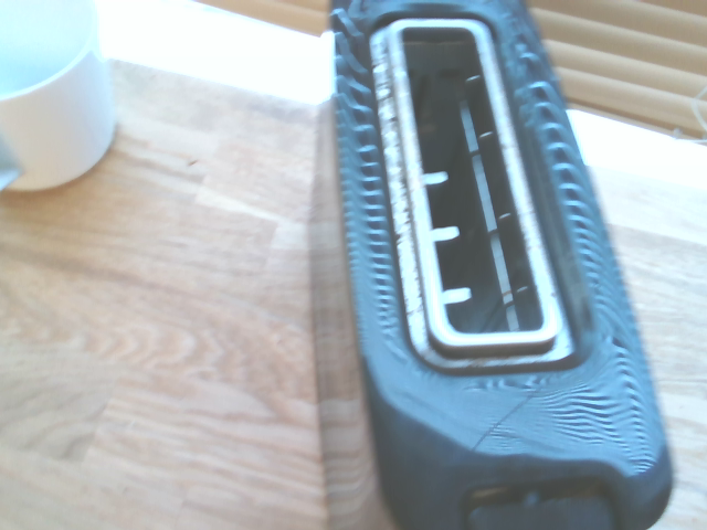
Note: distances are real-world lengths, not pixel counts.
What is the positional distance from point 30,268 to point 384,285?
0.235 m

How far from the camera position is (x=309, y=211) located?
0.383 metres

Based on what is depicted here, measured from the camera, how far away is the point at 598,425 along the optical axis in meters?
0.176

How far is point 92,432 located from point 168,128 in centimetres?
18.2

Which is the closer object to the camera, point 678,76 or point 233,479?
point 233,479

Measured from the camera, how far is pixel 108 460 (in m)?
0.307

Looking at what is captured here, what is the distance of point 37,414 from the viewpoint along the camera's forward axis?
31.4 centimetres

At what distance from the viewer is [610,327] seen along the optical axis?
0.193 metres

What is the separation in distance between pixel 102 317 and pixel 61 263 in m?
0.039

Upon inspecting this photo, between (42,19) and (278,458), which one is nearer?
(278,458)

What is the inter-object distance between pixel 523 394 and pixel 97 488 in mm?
211

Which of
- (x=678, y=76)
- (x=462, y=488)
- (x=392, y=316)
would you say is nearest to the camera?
(x=462, y=488)

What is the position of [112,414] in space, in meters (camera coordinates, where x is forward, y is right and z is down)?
(0.317, -0.114, 0.073)

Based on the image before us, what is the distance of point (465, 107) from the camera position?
0.254 m

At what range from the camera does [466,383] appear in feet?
0.587

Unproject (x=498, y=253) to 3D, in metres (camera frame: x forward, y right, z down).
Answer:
(0.228, 0.049, -0.002)

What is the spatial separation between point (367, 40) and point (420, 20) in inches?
0.93

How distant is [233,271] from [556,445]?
0.737ft

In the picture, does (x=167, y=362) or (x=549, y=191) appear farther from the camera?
(x=167, y=362)

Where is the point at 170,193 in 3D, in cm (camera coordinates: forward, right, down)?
(37.9, -10.4, -3.7)

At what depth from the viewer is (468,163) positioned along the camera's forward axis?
25.1cm

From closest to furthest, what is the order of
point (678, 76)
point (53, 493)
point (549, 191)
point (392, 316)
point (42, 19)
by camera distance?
point (392, 316)
point (549, 191)
point (53, 493)
point (42, 19)
point (678, 76)

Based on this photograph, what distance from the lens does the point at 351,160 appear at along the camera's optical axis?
212mm
